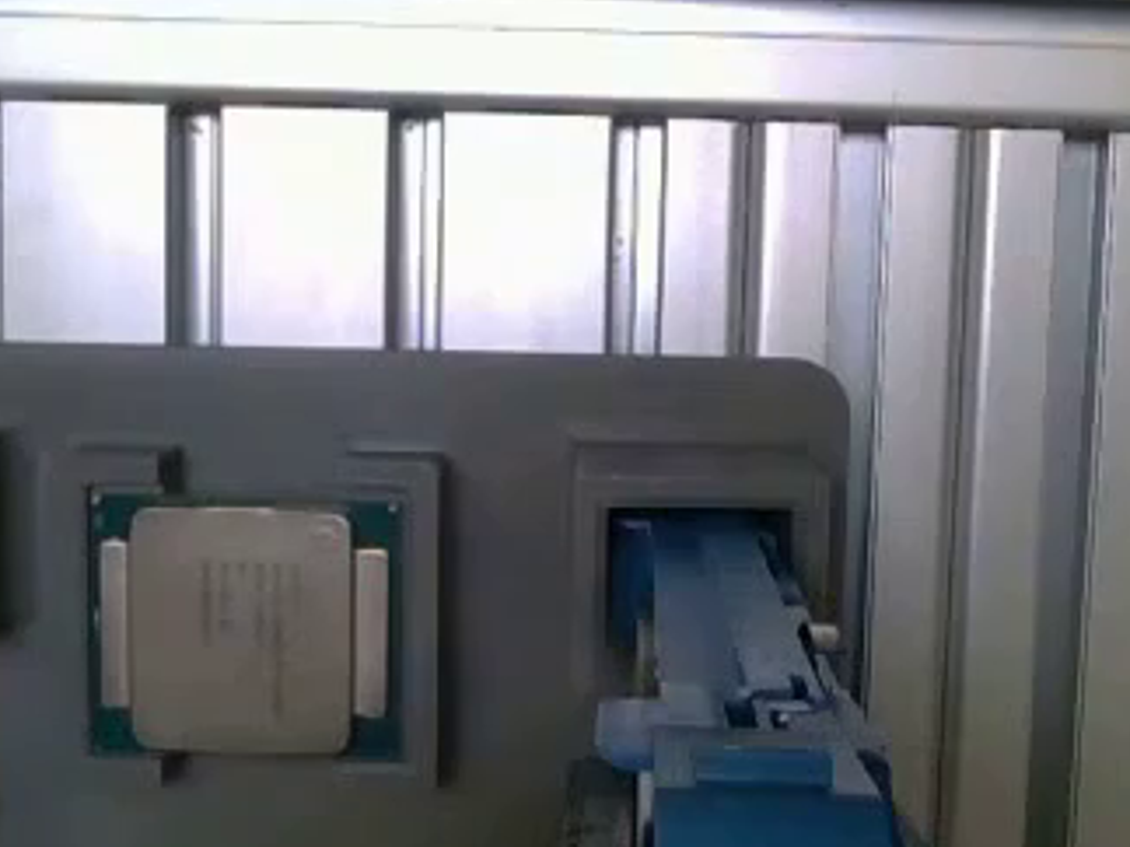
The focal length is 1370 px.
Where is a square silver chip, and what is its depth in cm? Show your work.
Position in the image: (243, 593)
Opposite edges: (239, 509), (239, 754)
Apparent span = 754 − 509 = 245 px
Actual span ≈ 4.2 cm
Depth = focal length × actual span / apparent span = 1370 × 4.2 / 245 = 23.5 cm
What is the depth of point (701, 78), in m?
0.242
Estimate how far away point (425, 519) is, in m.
0.235
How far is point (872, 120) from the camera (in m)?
0.245
